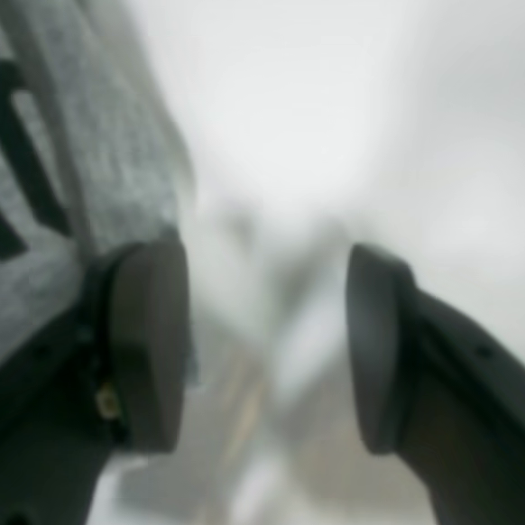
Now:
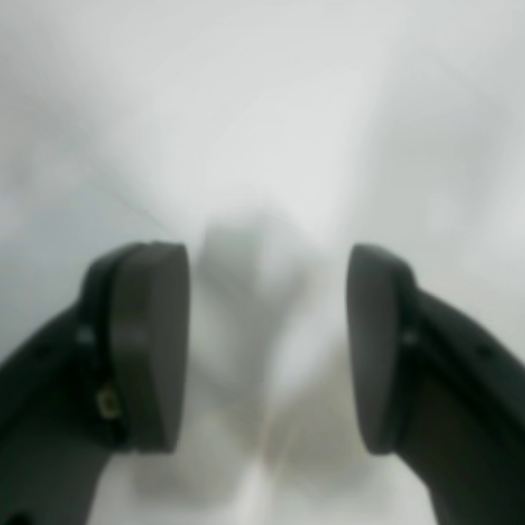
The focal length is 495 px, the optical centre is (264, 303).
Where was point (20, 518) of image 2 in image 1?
on the gripper
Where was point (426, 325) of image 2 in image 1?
on the gripper
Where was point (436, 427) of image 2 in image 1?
on the gripper
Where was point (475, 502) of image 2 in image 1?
on the gripper
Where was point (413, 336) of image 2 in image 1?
on the gripper
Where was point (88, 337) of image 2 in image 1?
on the gripper
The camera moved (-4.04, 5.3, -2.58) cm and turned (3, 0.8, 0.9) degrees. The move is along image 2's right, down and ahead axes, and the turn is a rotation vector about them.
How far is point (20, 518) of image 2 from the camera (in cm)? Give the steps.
Same point in image 1: it moves with the camera, so can't triangulate
Depth ~ 6.9 cm
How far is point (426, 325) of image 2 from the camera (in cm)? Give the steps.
Same point in image 1: it moves with the camera, so can't triangulate
Depth ~ 8.3 cm
